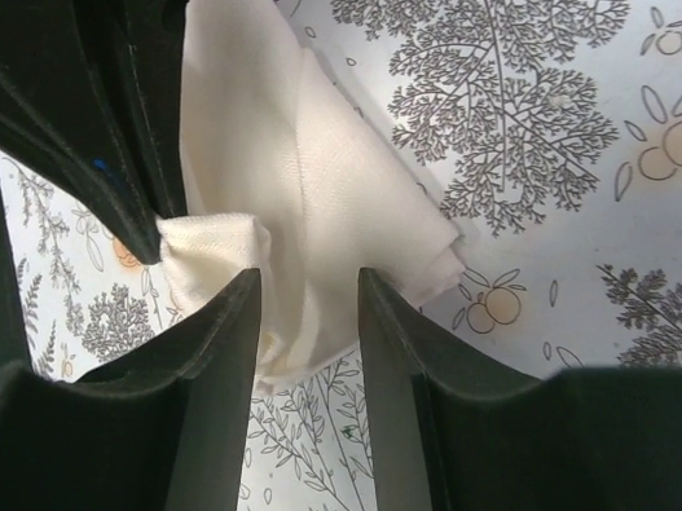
Prompt: Is the cream napkin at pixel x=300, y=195 less than 1 centimetre away from the gripper tips or not?
Response: nope

